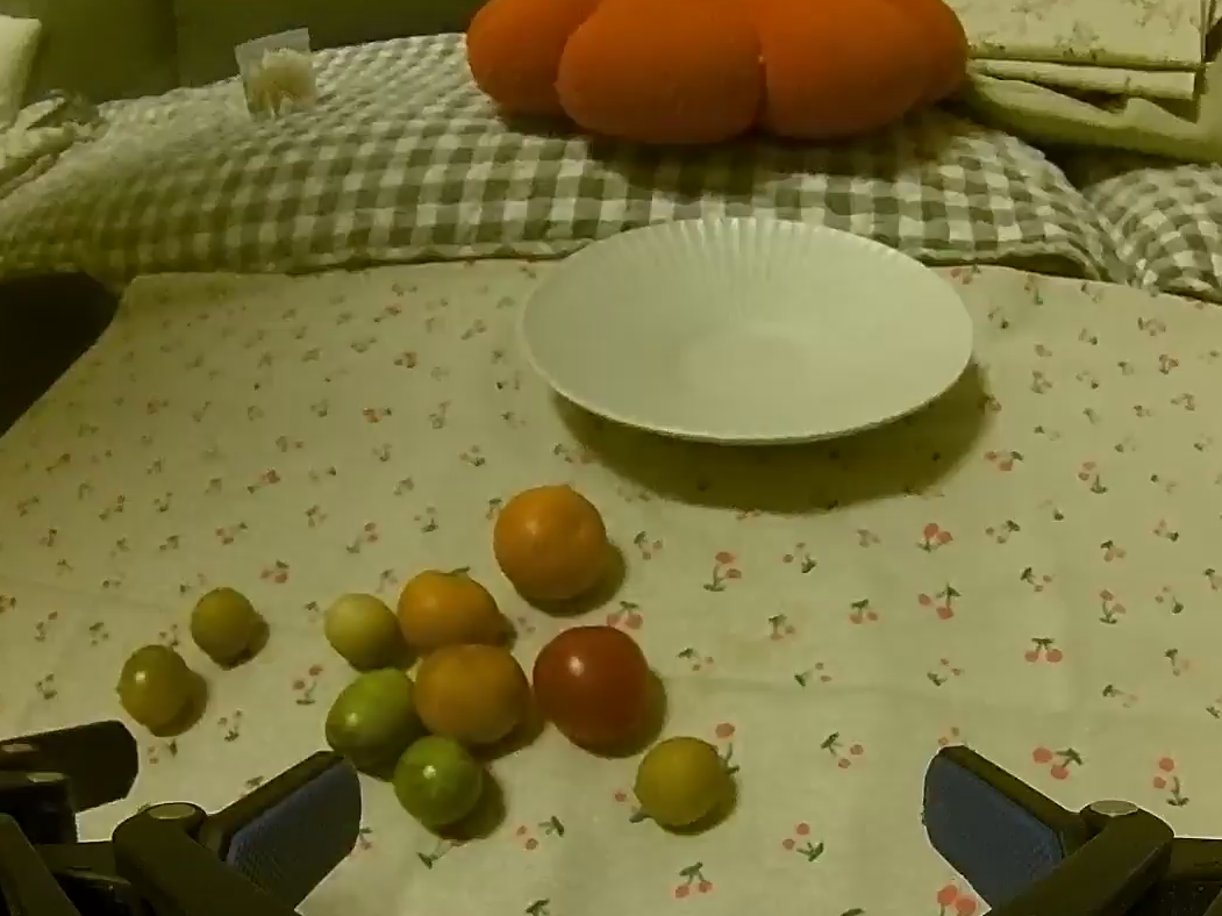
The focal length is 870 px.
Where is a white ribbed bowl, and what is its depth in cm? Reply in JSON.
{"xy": [716, 330], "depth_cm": 44.3}
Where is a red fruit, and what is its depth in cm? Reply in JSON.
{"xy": [594, 671], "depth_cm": 26.6}
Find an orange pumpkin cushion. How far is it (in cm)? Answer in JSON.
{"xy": [645, 47], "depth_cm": 45.9}
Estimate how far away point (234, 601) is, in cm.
30.9
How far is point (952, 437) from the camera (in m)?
0.381
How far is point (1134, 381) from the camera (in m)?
0.408
